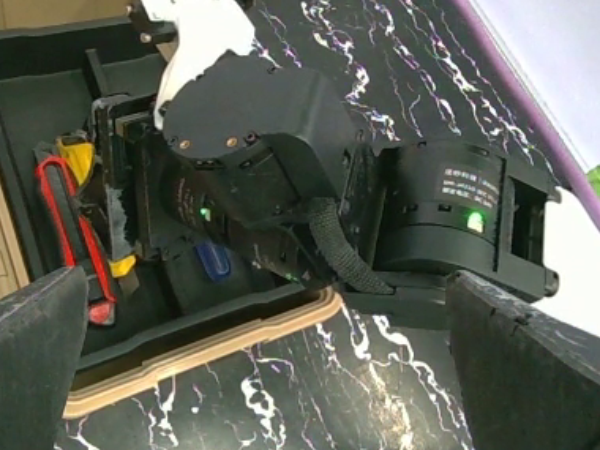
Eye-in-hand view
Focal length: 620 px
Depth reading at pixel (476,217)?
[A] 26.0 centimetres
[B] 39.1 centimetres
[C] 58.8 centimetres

A

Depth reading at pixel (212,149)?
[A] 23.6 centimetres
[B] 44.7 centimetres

A

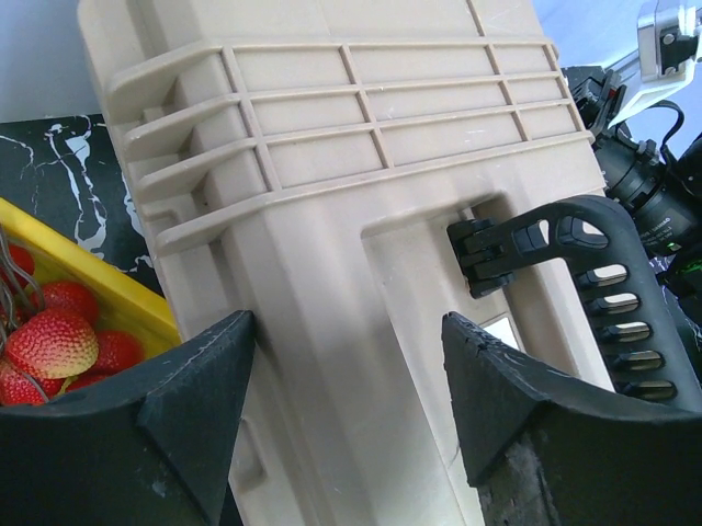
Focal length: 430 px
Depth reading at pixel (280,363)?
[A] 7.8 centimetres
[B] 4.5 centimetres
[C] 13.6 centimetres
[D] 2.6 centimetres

C

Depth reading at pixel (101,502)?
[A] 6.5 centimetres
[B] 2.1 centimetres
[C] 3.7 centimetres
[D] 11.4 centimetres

A

